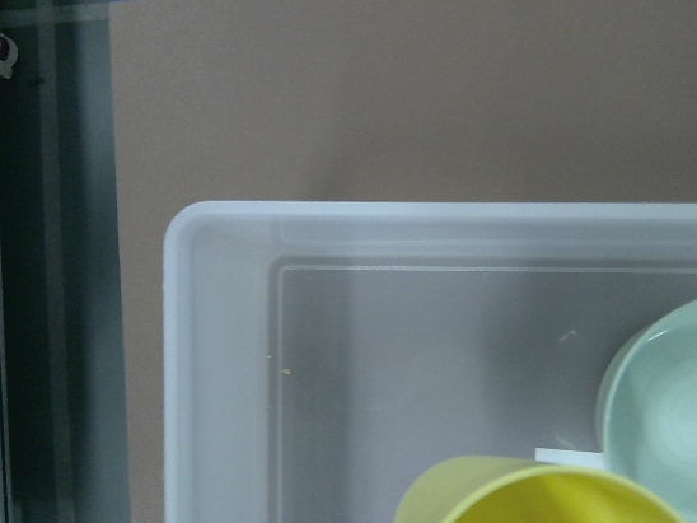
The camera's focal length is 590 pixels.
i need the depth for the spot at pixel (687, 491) 269 millimetres.
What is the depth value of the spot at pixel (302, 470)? 286 millimetres.
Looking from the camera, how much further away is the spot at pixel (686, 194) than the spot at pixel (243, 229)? 50 millimetres.
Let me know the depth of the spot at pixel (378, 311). 286 millimetres.
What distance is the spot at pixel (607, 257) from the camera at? 277 millimetres.
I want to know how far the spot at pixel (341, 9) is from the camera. 295 millimetres.
